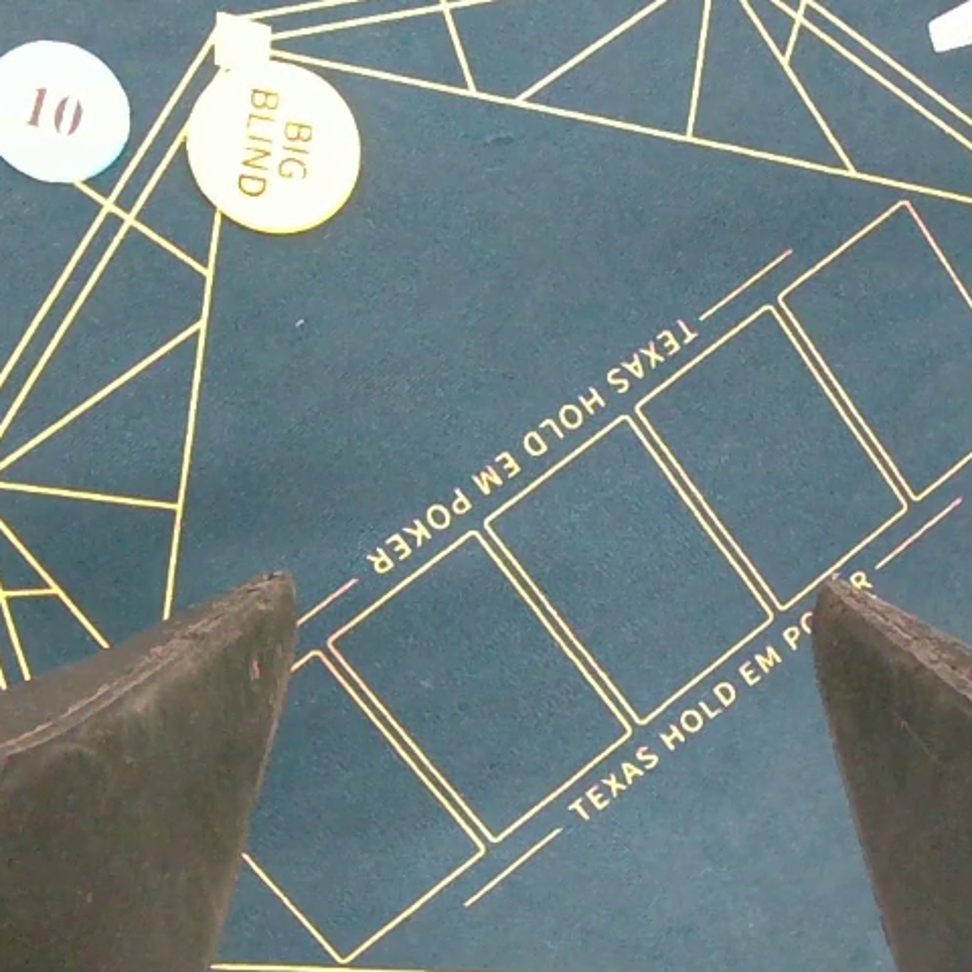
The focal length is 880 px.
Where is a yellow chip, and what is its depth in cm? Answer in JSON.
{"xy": [272, 132], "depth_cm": 26.6}
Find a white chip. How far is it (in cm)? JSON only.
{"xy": [51, 100], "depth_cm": 25.6}
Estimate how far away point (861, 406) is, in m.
0.307
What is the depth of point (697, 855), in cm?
30.6
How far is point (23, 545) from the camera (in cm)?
26.2
